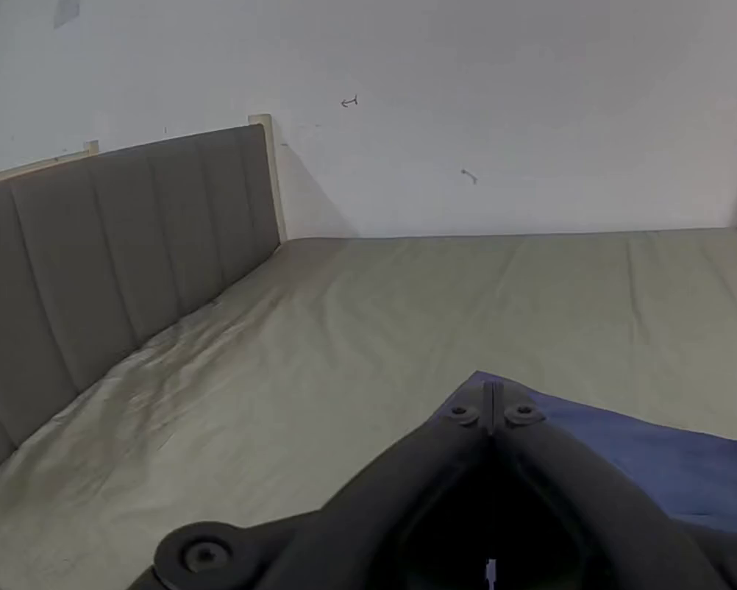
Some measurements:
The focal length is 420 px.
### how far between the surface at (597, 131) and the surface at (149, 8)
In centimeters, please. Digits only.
156.0

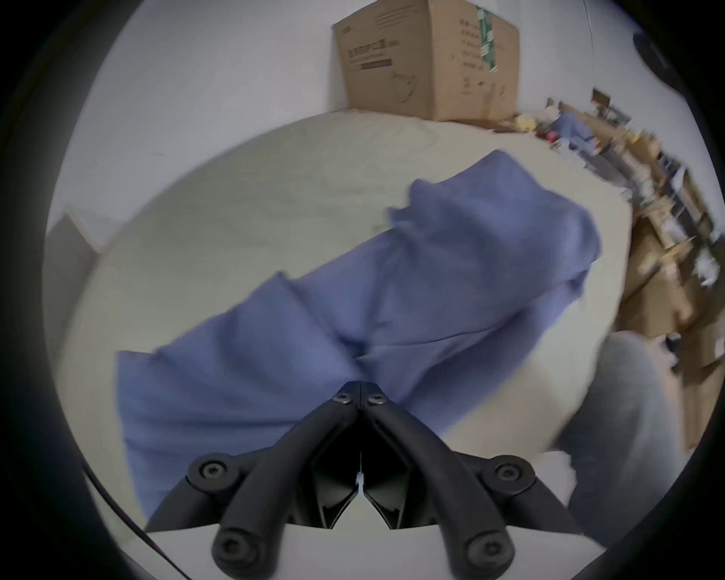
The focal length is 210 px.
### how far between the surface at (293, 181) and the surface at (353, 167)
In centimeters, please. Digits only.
10.0

